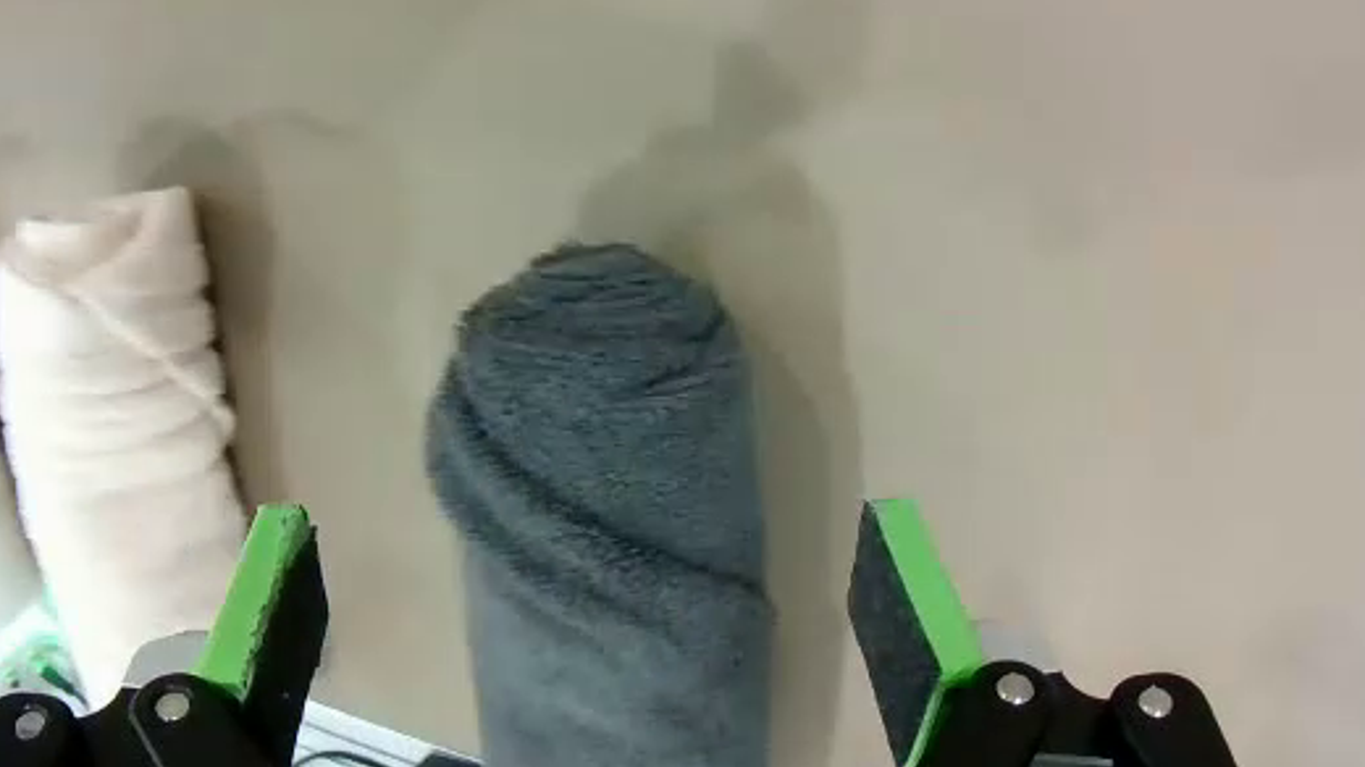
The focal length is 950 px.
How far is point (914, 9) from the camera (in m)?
0.206
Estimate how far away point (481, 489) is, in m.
0.197
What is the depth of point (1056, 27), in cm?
19.4
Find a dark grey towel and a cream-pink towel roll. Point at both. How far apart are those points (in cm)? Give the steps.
Dark grey towel: pixel (589, 413), depth ≈ 18.8 cm
Cream-pink towel roll: pixel (111, 374), depth ≈ 27.2 cm
Difference across the image ≈ 15.3 cm
Depth difference = 27.2 − 18.8 = 8.4 cm
Straight-line distance = √(difference across the image² + depth difference²) = √(15.3² + 8.4²) = 17.5 cm
